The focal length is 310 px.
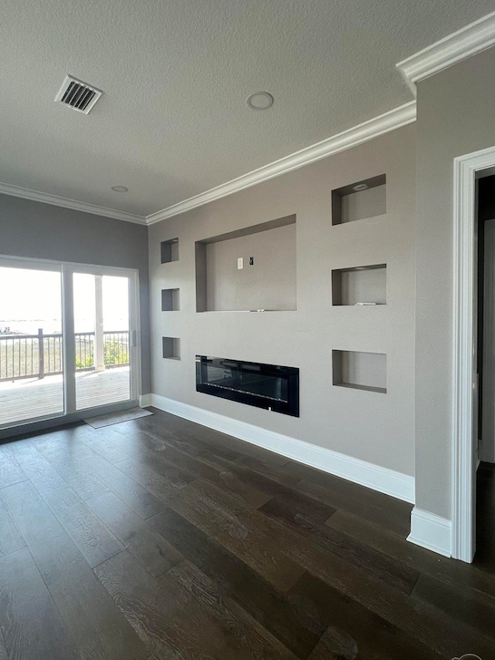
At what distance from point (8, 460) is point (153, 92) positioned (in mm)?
3600

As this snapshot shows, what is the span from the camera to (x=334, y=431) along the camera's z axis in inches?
109

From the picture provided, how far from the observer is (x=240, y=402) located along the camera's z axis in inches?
143

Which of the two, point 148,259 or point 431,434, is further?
point 148,259

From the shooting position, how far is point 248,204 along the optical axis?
11.2 ft

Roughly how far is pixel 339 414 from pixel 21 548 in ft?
7.98

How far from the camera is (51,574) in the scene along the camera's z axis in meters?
1.73

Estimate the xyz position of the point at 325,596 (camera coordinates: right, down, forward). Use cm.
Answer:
(40, 134, 158)

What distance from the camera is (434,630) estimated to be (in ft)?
4.59

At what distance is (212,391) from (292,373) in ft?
4.34

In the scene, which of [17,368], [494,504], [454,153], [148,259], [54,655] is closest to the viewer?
[54,655]

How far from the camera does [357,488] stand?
8.37 ft

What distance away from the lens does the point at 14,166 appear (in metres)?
3.07

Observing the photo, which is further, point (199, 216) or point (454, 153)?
point (199, 216)

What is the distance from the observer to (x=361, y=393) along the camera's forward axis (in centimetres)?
258

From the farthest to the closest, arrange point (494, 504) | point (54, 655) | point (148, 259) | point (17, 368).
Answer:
1. point (148, 259)
2. point (17, 368)
3. point (494, 504)
4. point (54, 655)

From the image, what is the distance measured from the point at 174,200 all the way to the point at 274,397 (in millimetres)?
2897

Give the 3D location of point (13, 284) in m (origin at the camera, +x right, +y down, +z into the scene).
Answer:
(-2.91, -0.57, 3.80)

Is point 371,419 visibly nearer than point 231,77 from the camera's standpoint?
No

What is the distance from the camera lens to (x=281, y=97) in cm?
208

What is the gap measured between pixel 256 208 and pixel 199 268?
4.04 ft

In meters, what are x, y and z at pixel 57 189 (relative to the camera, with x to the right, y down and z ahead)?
(-2.32, -1.71, 3.70)

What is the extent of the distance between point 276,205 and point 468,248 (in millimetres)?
1916
